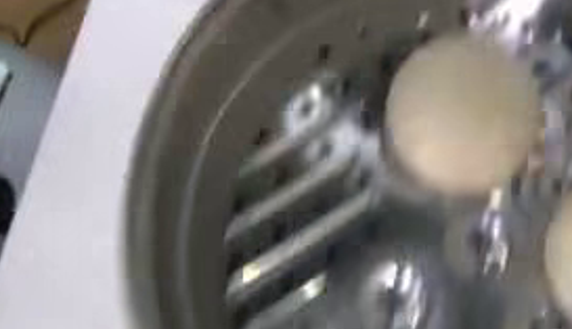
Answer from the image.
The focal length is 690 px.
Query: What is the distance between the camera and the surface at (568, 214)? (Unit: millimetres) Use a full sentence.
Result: In camera coordinates, the surface at (568, 214) has a depth of 306 mm.
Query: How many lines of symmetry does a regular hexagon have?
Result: A regular hexagon has six lines of symmetry.
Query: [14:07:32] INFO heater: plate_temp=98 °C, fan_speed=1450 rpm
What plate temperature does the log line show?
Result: 98 °C
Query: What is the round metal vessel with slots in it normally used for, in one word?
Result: Cooking
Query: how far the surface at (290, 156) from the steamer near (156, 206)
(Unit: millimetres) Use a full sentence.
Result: Between the surface at (290, 156) and the steamer near (156, 206), the distance is 85 mm.
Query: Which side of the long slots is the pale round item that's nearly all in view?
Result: To their right
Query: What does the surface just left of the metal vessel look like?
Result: Plain and white
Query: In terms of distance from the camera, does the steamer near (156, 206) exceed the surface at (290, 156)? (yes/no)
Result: no
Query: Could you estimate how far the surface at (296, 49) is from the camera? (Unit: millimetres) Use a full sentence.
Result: The distance from the camera to the surface at (296, 49) comes out to 365 mm.
